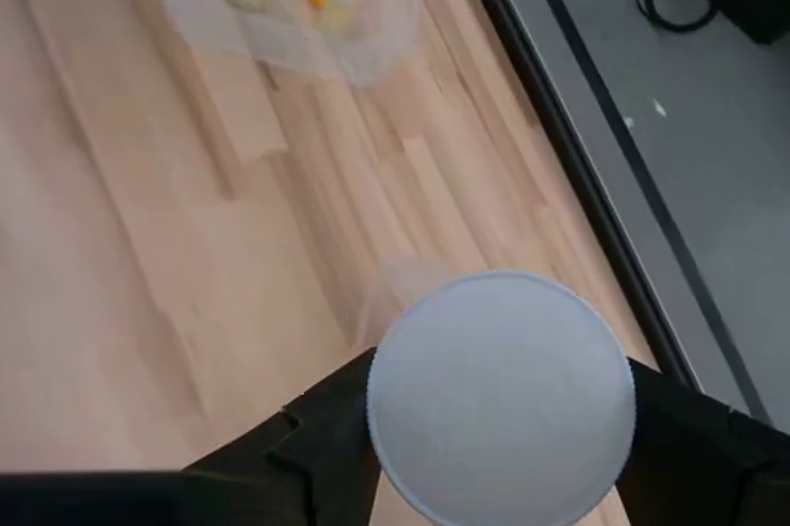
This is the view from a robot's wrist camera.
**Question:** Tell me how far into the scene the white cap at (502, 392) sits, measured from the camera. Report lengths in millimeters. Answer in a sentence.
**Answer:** Seen from the camera, the white cap at (502, 392) lies at a depth of 81 mm.

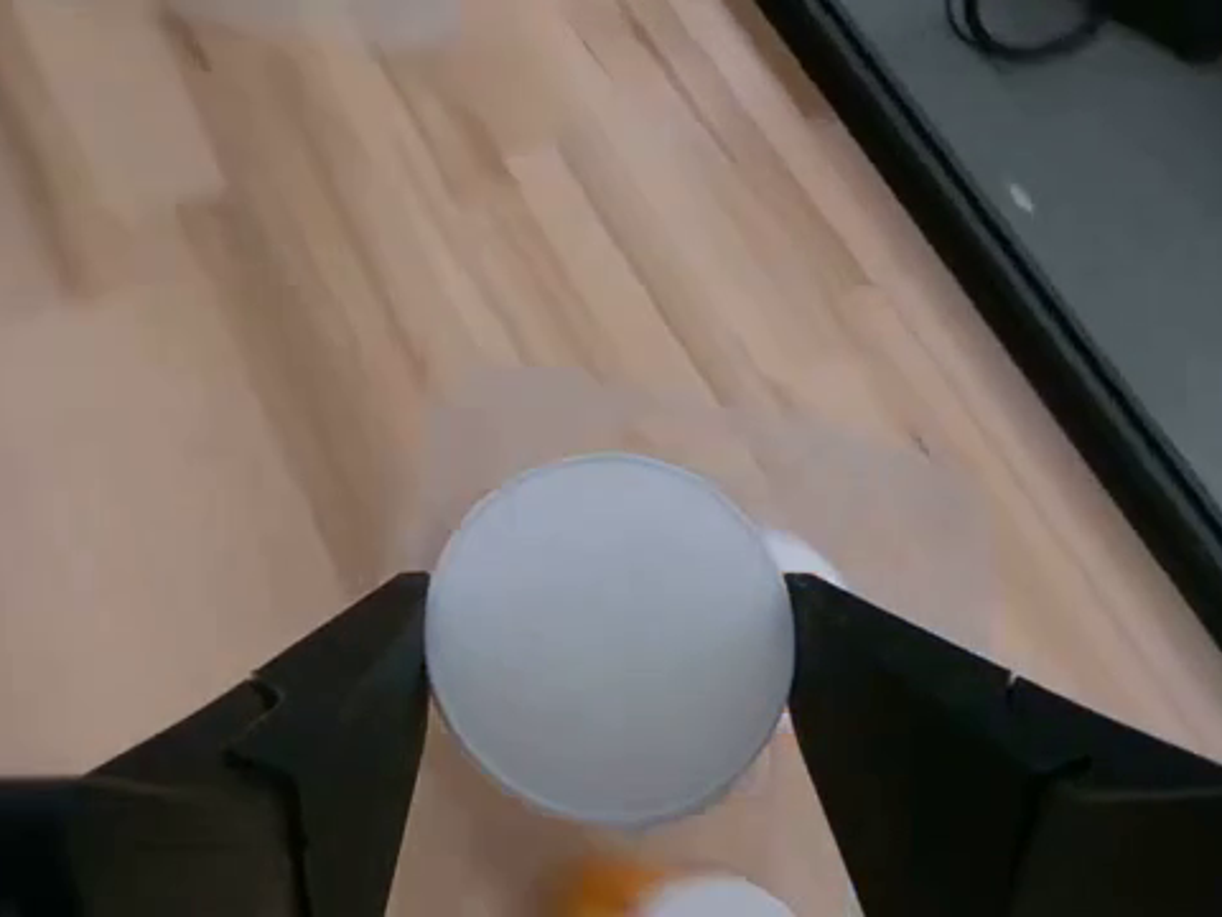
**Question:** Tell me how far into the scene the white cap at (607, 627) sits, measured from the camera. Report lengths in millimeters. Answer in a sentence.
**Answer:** Seen from the camera, the white cap at (607, 627) lies at a depth of 97 mm.

